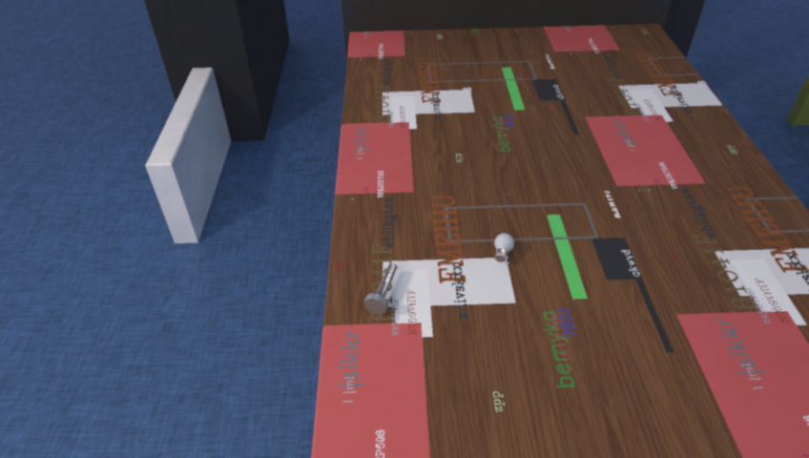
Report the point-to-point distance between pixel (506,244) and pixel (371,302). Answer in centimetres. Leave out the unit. 16.4
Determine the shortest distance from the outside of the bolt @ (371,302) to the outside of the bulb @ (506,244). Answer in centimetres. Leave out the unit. 10.6
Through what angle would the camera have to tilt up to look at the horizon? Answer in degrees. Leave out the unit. 42
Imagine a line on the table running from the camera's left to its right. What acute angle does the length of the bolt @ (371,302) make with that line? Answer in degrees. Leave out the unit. 73
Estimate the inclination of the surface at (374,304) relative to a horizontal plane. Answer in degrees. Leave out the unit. 89
